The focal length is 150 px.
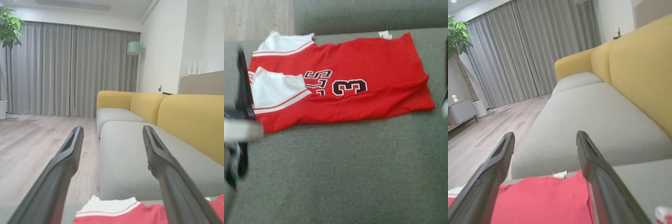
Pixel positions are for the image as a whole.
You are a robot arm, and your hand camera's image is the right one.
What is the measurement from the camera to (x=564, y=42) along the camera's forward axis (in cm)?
333.2

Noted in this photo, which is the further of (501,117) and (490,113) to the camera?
(490,113)

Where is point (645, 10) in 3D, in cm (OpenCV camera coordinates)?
(65.3, -77.7, 127.9)

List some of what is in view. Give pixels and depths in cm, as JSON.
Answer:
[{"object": "garment", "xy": [543, 199], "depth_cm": 29.3}, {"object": "yellow backrest", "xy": [670, 78], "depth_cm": 51.4}]

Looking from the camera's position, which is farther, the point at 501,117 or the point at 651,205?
the point at 501,117

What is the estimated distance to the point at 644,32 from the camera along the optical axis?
740 mm

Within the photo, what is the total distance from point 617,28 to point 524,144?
78.30 inches

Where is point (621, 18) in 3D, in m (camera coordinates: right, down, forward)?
(0.654, -0.993, 1.766)

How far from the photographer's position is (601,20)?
8.994ft

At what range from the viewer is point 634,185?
295mm

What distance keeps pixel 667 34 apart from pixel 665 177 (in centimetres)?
45.2

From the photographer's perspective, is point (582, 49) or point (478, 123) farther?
point (582, 49)

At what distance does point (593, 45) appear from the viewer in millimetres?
3318

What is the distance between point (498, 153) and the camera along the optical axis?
0.275ft

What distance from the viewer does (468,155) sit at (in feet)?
4.861

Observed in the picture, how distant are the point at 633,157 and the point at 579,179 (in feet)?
0.716

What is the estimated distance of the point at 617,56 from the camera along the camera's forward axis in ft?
3.613
